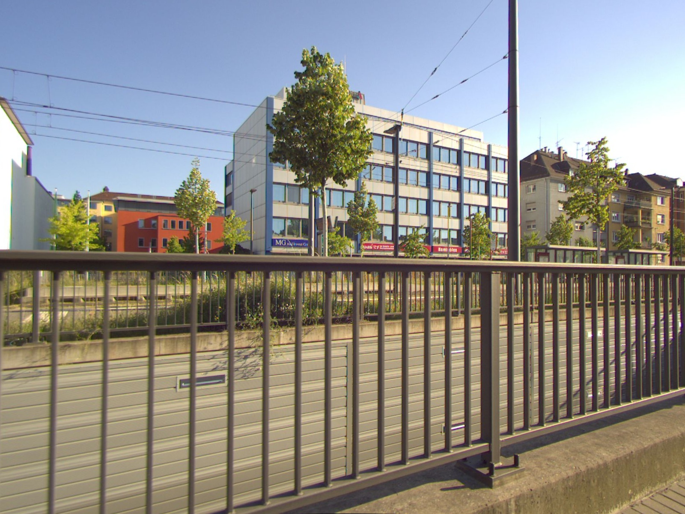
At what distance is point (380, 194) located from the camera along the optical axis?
4879 cm

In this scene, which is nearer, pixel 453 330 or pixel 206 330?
pixel 206 330

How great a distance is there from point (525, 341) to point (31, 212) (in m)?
48.5

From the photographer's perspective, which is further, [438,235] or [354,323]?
[438,235]

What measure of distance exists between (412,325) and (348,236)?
33.6m

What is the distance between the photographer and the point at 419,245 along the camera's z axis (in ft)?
167

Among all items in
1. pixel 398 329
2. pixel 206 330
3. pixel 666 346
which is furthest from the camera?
pixel 398 329

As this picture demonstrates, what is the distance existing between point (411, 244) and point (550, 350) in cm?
3489

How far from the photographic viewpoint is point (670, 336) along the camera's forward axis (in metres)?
3.04

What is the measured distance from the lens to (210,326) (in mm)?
6811

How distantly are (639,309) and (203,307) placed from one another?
20.6 ft

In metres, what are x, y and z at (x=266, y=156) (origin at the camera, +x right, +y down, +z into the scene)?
(-1.51, -1.92, 8.42)

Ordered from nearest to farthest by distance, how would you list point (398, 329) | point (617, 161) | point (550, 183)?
point (398, 329)
point (617, 161)
point (550, 183)

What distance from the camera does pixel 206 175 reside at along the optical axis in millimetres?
21324

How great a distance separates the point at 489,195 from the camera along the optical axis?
187ft

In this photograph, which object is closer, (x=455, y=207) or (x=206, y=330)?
(x=206, y=330)

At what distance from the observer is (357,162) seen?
28.0 ft

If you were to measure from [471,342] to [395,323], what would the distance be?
79.3 inches

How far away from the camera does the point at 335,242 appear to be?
129 ft

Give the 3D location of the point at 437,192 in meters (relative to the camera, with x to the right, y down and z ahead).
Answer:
(11.83, -7.72, 52.51)

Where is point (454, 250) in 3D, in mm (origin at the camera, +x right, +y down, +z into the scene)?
(14333, -761, 53786)

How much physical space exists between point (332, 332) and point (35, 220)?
4938cm

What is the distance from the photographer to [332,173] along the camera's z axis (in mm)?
8419
